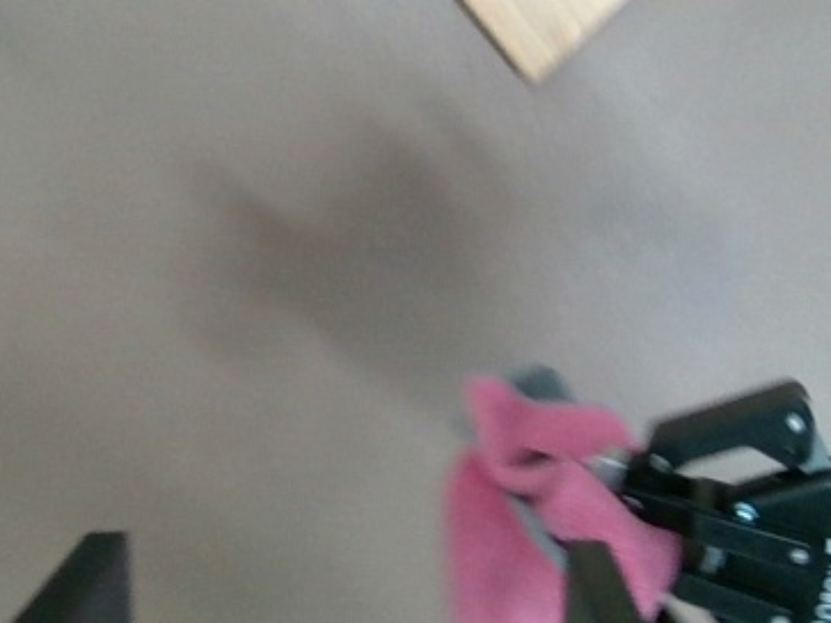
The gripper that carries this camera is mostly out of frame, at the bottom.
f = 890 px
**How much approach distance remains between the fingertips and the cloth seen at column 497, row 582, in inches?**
4.0 inches

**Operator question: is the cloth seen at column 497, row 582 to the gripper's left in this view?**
no

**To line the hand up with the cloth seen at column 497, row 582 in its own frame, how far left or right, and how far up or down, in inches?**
right by 1.5 inches / down by 1.7 inches

